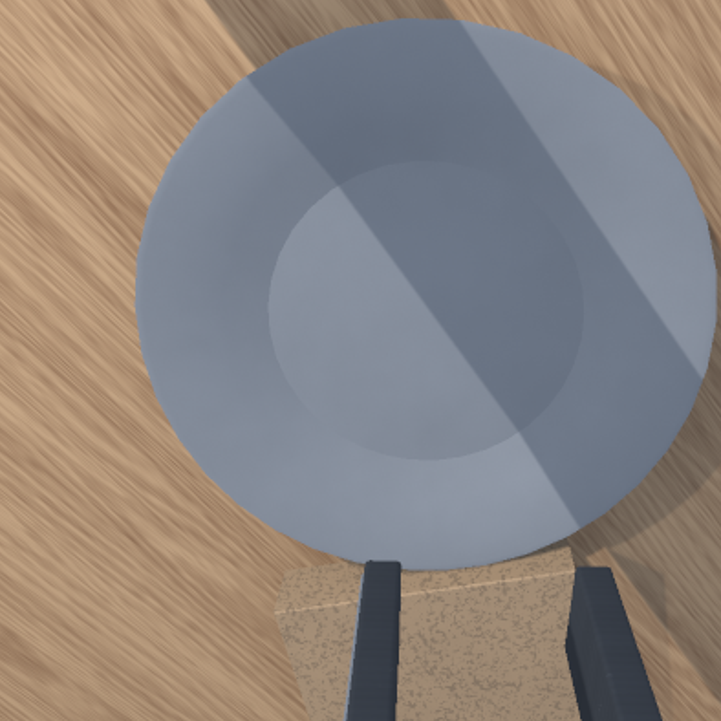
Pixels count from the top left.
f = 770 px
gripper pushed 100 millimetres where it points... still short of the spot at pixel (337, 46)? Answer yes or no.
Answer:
Yes
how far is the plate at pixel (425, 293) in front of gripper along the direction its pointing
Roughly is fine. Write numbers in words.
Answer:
Two hundred twenty-one millimetres
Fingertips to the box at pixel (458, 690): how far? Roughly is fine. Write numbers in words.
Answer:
Two hundred ninety-one millimetres
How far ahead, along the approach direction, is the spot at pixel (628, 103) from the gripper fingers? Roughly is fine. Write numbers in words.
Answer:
Two hundred four millimetres
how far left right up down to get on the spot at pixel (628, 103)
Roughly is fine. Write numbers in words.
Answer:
Sixty-two millimetres right and forty-eight millimetres up
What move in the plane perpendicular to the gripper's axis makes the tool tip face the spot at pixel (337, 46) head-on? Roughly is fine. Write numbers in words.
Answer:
Thirty-eight millimetres left and sixty-six millimetres up
